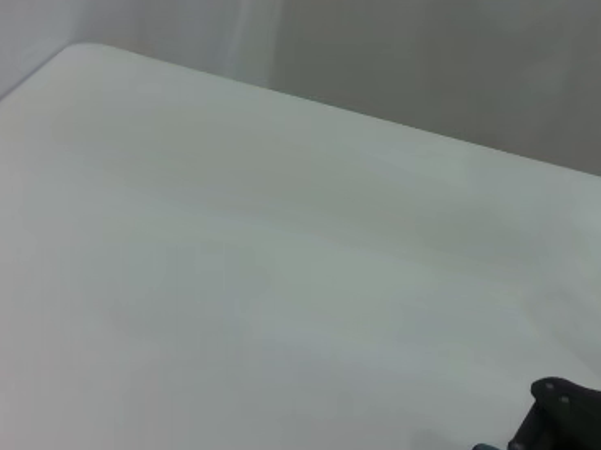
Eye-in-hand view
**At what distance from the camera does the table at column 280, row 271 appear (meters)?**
0.578

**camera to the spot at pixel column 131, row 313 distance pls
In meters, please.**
0.519

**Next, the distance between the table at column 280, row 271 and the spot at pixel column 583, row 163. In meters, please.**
1.218

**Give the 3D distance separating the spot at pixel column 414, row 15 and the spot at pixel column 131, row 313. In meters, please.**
1.165

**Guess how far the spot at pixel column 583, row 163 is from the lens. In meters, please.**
1.684

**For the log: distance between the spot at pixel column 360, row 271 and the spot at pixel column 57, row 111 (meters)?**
0.239

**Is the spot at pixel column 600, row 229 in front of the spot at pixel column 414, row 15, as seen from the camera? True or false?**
true

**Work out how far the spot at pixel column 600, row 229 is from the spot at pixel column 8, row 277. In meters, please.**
0.403

